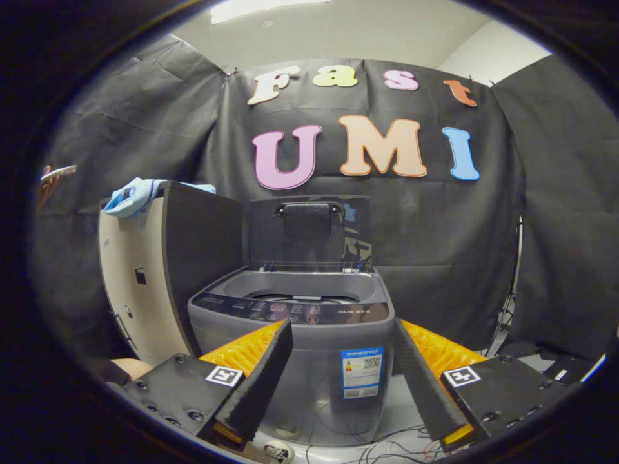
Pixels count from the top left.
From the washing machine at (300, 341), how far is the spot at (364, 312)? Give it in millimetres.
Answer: 110
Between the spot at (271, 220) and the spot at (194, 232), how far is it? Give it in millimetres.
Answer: 240
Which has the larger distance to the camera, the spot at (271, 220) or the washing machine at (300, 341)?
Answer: spot at (271, 220)
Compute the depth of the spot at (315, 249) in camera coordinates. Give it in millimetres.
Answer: 563
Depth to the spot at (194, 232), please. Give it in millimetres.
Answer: 398
